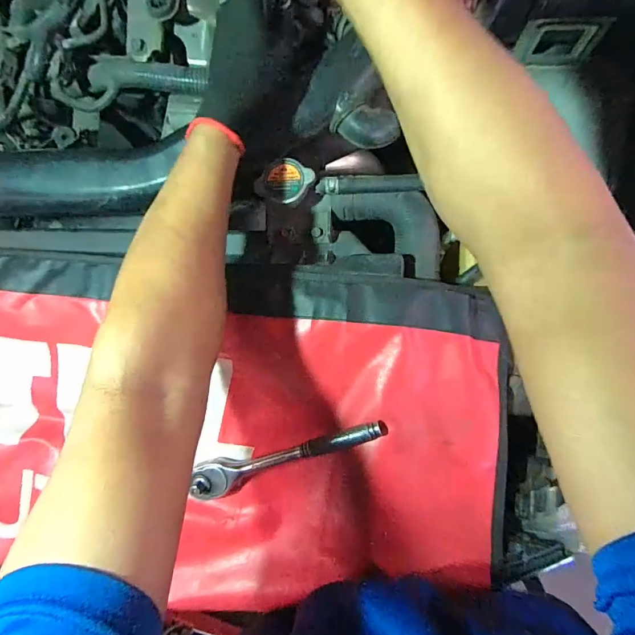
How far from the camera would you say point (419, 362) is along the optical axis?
0.36 meters

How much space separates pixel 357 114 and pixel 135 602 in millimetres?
402

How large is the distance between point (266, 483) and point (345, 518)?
0.09 m

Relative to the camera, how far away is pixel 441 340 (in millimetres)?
360

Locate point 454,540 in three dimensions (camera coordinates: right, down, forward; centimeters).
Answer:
(12.2, 19.9, 35.5)

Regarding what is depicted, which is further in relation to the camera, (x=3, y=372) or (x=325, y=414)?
(x=3, y=372)

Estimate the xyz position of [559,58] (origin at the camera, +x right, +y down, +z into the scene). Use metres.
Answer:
(0.313, -0.335, 0.514)

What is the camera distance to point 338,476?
38.1 centimetres

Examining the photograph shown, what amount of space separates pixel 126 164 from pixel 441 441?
404 mm

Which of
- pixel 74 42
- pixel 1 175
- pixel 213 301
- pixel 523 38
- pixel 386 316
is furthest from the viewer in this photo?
pixel 523 38

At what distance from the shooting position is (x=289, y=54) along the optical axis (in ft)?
1.15

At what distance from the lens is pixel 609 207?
0.20 metres

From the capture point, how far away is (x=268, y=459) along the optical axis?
38.0 centimetres

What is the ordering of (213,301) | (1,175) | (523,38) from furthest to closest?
(523,38)
(1,175)
(213,301)

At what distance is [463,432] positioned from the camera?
1.201 feet

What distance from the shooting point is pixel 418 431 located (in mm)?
364

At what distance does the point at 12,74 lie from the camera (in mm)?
446

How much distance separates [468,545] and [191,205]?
37.2 cm

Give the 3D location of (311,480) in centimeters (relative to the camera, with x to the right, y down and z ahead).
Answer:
(-0.6, 16.0, 39.0)

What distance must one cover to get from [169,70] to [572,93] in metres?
0.53

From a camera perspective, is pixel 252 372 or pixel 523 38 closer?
pixel 252 372

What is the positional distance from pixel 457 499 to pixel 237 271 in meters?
0.30

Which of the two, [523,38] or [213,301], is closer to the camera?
[213,301]
